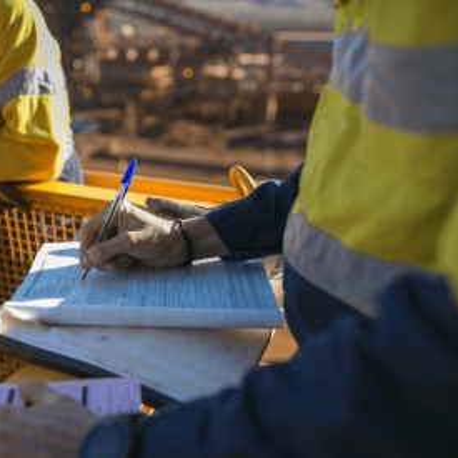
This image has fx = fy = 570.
A gripper closing on the blue pen needs an opening of about 0.8 cm.
The blue pen appears at a camera distance of 60.8 cm.
The lined paper form at pixel (142, 295) sits 55.1 cm from the camera.
